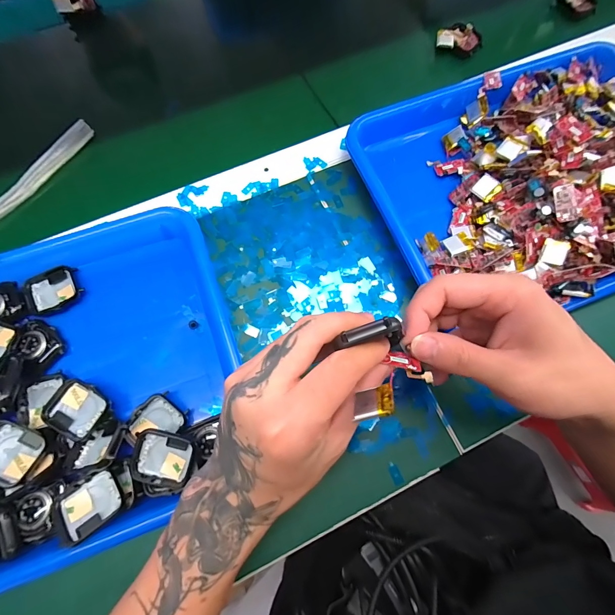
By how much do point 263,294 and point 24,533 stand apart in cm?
24.5

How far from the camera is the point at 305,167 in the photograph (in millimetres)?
347

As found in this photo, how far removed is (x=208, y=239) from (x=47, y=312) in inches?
6.08

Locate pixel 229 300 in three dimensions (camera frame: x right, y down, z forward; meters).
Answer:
(-0.073, -0.006, 0.307)

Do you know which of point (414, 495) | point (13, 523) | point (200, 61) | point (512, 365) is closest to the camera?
point (512, 365)

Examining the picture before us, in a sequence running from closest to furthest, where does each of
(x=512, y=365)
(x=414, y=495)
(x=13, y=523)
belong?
(x=512, y=365)
(x=13, y=523)
(x=414, y=495)

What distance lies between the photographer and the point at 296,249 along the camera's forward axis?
12.65 inches

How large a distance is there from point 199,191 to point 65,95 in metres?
0.825

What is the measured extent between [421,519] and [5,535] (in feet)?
1.104

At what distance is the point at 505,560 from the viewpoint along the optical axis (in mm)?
313

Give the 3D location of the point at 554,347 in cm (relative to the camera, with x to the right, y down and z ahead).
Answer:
(13.5, 2.2, 17.8)

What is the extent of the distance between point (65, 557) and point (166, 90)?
109.0cm

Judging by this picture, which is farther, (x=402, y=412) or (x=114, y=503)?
(x=402, y=412)

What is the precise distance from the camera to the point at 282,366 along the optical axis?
16.0 cm

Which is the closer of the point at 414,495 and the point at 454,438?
the point at 454,438

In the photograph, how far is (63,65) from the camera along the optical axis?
0.786m

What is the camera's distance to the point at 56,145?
0.340 metres

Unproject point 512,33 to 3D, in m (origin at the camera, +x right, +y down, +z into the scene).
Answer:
(0.261, -0.348, 0.416)

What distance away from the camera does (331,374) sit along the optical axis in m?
0.156

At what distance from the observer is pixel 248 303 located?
0.306 metres

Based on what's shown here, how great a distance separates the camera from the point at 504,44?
0.400 m

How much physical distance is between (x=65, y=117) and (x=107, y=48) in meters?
0.214

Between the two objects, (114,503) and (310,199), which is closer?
(114,503)
